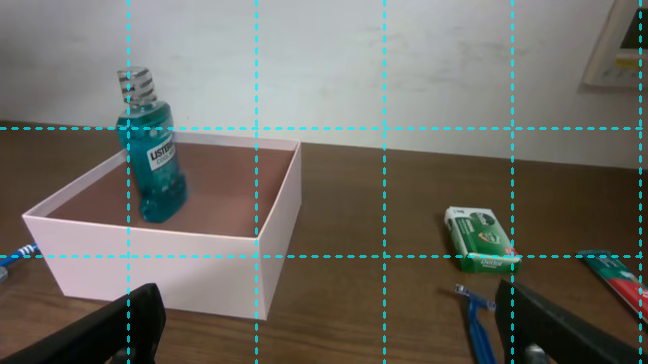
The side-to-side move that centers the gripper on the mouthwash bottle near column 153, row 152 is 18 cm to the left.
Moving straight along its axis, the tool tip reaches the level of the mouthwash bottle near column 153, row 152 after 26 cm.
